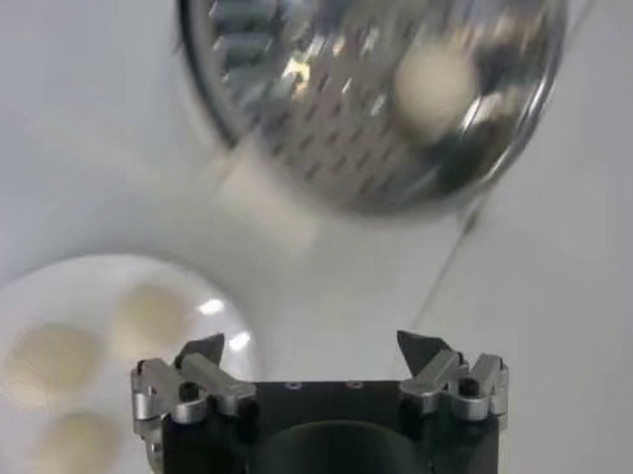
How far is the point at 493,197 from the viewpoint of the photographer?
1.902 ft

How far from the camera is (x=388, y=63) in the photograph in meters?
0.355

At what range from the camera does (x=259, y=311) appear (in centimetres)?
48.9

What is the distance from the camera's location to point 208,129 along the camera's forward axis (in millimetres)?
449

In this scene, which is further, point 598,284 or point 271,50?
point 598,284

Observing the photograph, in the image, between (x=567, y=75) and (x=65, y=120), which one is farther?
(x=567, y=75)

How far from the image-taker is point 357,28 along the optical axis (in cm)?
34.3

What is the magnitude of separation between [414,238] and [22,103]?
0.452 m

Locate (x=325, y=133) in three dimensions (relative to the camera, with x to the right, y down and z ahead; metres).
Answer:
(0.007, -0.085, 0.350)

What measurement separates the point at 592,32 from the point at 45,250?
2.400ft

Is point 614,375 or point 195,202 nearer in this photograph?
point 195,202

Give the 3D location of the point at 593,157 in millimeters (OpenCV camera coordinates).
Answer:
(396, -113, 621)

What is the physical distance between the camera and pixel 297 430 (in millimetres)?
135

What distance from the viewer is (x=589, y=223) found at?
634mm

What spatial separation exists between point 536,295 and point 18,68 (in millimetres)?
681

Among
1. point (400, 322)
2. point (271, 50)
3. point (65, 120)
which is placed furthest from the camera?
point (400, 322)

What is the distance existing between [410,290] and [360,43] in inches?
12.54

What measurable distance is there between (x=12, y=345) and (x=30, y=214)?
13.1 centimetres

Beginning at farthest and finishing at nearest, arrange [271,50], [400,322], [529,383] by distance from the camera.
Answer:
[529,383] → [400,322] → [271,50]

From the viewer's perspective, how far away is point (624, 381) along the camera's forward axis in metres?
0.720

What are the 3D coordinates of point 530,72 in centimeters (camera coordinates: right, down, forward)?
(17.1, -13.1, 34.5)

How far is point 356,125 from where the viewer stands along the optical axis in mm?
359

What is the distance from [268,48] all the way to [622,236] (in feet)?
2.032
